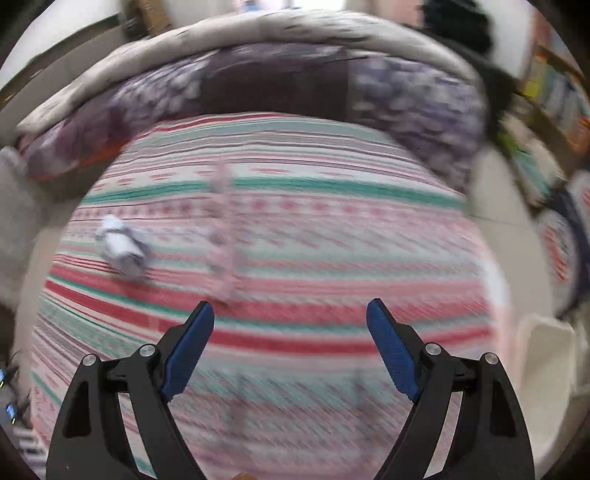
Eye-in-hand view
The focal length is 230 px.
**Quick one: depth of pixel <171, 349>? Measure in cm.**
7.1 centimetres

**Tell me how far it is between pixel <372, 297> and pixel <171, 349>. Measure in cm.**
15.4 centimetres

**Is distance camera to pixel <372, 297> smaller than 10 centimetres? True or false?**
false

